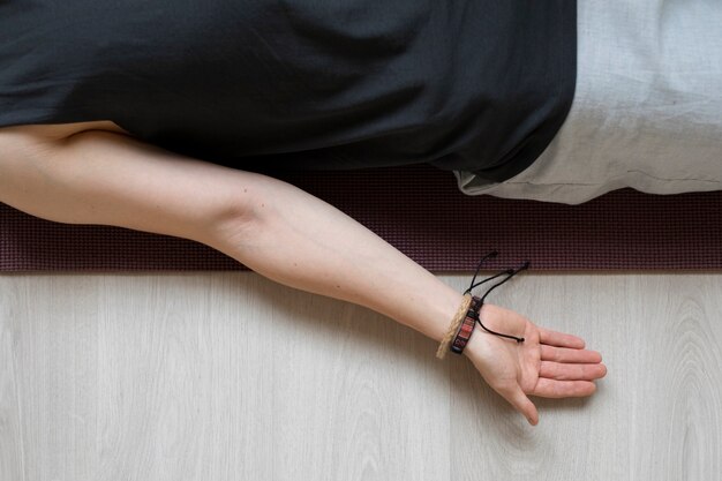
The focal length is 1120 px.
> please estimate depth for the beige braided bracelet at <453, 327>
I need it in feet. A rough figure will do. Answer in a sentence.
Along the camera's viewing axis, the beige braided bracelet at <453, 327> is 4 feet out.
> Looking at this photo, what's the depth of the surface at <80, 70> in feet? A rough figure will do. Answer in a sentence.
The camera is separated from the surface at <80, 70> by 4 feet.
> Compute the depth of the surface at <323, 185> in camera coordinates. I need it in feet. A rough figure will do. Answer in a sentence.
The image puts the surface at <323, 185> at a depth of 4 feet.
